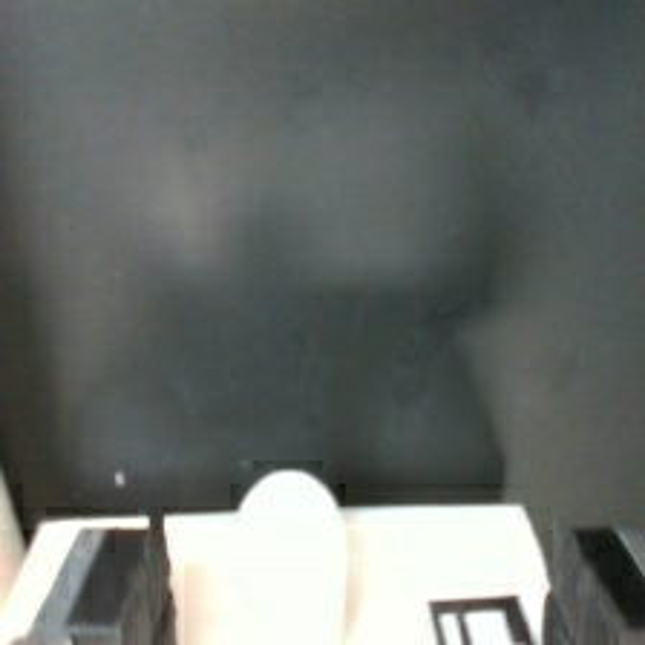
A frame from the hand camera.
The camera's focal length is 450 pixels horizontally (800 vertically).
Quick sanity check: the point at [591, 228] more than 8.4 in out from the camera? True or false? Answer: false
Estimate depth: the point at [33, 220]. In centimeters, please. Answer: 8.9 cm
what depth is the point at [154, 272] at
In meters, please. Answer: 0.094 m
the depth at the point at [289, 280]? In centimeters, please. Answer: 9.7 cm
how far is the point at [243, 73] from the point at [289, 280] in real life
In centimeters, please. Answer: 2.5 cm
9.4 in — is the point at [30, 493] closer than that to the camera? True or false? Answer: true
